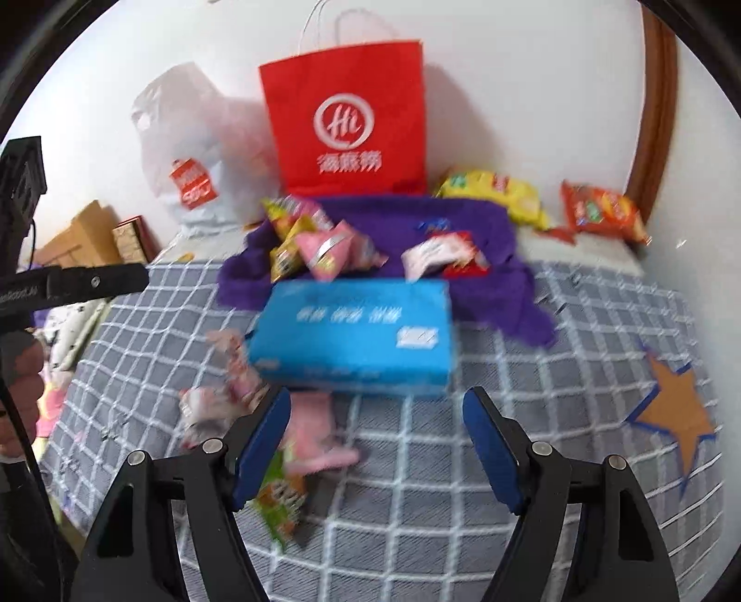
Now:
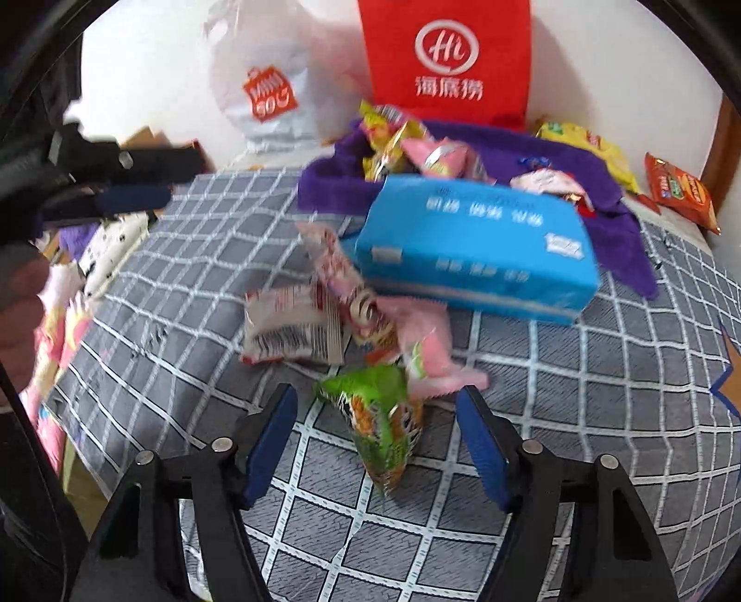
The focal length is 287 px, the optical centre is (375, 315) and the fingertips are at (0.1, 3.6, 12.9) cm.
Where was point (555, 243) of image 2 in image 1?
[407, 337]
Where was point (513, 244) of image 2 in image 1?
[366, 345]
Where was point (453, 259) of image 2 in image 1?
[316, 365]
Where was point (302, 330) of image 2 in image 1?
[221, 422]
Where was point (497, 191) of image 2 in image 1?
[365, 288]
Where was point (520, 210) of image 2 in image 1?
[380, 307]
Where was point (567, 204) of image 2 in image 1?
[437, 285]
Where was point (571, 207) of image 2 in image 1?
[441, 287]
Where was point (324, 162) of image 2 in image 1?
[236, 261]
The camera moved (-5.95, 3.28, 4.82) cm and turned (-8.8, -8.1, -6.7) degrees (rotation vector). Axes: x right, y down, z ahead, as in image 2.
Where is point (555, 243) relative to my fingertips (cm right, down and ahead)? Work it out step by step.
Match in image 1: (407, 337)
Lens distortion: too large to triangulate
Depth by eye ≈ 14.6 cm
Right of the camera ≈ 10.9 cm
Down from the camera ≈ -4.4 cm
Offset = (right, down, depth) - fingertips = (10.9, -4.4, 14.6) - (0.1, 3.6, 12.9) = (10.8, -8.0, 1.7) cm
Is that point where the fingertips would close? no
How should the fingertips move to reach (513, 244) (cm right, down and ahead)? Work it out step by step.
Match in image 1: (366, 345)
Lens distortion: too large to triangulate
Depth by eye ≈ 15.0 cm
Right of the camera ≈ 8.1 cm
Down from the camera ≈ -4.1 cm
Offset = (right, down, depth) - fingertips = (8.1, -4.1, 15.0) - (0.1, 3.6, 12.9) = (8.0, -7.7, 2.1) cm
Is that point where the fingertips would close? no
